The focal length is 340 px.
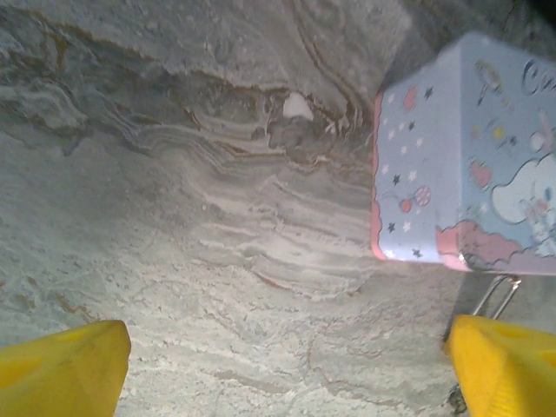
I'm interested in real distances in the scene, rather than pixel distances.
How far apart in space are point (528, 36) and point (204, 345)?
1.299 feet

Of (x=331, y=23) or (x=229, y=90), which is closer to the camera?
(x=229, y=90)

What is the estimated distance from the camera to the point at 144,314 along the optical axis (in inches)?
6.96

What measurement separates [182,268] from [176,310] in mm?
23

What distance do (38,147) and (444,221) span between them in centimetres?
20.7

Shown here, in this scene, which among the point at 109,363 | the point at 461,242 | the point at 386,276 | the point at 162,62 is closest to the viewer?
the point at 109,363

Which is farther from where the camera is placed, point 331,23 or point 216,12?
point 331,23

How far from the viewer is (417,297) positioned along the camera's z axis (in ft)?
0.807

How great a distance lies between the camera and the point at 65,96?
0.172m

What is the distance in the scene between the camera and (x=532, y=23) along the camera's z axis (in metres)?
0.330

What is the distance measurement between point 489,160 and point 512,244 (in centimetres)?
4.6

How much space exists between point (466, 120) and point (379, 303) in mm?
128

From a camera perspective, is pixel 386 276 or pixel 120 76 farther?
pixel 386 276

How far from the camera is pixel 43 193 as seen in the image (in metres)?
0.165

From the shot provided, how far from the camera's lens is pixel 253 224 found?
20.4cm

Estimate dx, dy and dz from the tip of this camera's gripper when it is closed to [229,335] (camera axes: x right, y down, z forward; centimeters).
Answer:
(-3.1, 3.7, 10.0)

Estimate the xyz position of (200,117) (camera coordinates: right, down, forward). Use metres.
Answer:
(-0.048, -0.053, 0.198)

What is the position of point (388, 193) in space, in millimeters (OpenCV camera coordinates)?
(69, -10, 219)

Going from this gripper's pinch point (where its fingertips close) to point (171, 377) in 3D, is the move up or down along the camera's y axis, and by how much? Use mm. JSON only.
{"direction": "down", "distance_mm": 54}

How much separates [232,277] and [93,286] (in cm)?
7.1

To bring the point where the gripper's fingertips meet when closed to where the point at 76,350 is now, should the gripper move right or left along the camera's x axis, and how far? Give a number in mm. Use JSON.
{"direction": "left", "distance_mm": 46}

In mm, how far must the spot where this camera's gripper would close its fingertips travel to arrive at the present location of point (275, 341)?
118

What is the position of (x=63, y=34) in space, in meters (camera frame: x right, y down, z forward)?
(-0.113, -0.090, 0.174)

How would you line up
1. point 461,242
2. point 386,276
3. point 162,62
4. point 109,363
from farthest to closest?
point 386,276 > point 162,62 > point 461,242 > point 109,363

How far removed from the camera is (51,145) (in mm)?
168

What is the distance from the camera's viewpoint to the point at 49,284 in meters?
0.162

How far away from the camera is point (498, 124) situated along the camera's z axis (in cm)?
18.4
